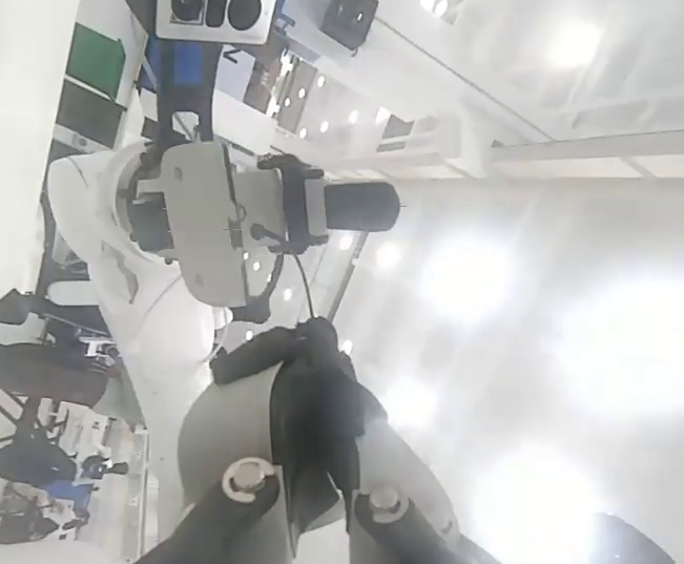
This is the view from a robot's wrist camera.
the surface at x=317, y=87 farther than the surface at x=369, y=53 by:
2.43 metres
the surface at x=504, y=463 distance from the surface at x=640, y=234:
1.61 metres
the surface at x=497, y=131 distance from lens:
4.16 metres
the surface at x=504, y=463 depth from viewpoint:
2.99 metres
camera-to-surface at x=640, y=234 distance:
2.97 metres
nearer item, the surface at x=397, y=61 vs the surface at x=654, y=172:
The surface at x=654, y=172
